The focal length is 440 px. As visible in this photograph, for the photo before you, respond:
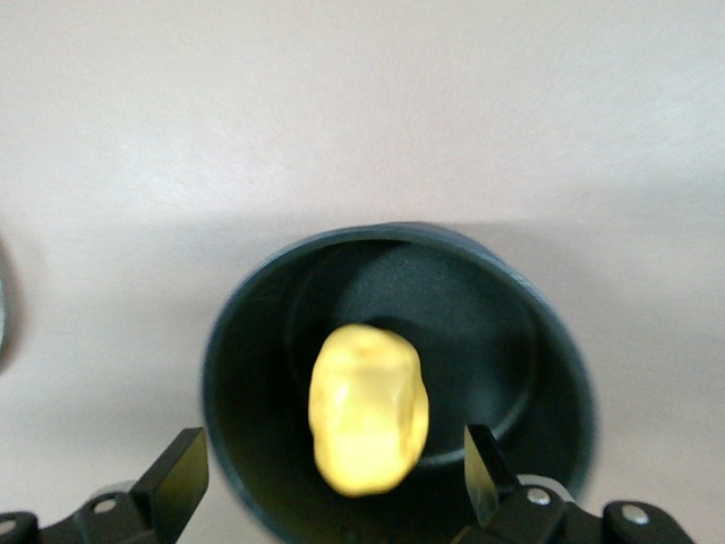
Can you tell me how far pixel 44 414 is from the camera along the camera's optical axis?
1.137ft

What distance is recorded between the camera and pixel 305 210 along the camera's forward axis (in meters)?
0.262

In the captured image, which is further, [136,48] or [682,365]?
[136,48]

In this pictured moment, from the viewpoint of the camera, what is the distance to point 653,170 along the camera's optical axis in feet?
0.720

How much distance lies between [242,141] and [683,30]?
0.767 ft

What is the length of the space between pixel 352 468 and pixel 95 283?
22.2 centimetres

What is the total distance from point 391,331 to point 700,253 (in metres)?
0.167

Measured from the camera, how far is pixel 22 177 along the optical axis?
30.5 cm

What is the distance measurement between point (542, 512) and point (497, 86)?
7.92 inches

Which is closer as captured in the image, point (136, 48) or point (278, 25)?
point (278, 25)

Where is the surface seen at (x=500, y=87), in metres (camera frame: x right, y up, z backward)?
(0.070, 0.097, -0.227)

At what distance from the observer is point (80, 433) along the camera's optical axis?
0.342 metres

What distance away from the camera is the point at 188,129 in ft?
0.885

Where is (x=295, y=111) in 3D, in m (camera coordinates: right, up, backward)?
(-0.041, 0.094, -0.252)

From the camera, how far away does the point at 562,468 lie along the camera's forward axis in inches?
7.42

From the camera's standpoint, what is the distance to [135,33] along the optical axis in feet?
0.869

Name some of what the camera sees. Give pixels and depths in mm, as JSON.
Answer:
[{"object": "pot", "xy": [244, 341], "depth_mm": 222}, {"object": "yellow potato", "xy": [368, 409], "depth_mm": 228}]

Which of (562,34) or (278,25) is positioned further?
(278,25)
